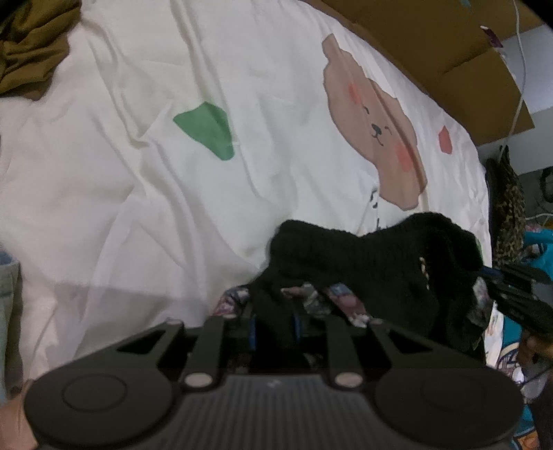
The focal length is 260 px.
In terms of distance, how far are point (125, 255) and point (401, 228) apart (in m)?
0.232

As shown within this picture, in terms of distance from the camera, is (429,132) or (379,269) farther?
(429,132)

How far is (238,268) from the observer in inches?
6.25

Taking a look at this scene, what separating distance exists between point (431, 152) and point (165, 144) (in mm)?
383

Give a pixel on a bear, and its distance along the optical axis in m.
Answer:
(376, 138), 0.262 m

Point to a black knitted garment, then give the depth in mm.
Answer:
(373,266), 203 mm

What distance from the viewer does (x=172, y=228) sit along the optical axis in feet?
0.469

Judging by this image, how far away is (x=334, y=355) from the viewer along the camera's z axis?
0.230 ft

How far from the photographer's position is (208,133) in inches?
6.58

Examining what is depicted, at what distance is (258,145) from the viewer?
0.611 ft

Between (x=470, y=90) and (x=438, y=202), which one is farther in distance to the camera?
(x=470, y=90)

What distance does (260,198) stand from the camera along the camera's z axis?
0.178 meters

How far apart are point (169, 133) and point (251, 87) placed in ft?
0.275

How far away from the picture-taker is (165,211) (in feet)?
0.468

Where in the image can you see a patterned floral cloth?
(331,301)

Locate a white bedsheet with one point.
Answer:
(155,190)

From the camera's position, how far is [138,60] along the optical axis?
13.9 cm

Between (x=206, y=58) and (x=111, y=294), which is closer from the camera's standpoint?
(x=111, y=294)

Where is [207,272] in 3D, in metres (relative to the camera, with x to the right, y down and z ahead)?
(-0.040, 0.019, 0.148)

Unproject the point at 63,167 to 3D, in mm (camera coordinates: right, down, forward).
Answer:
(-127, -43, 111)

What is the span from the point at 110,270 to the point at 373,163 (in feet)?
0.826
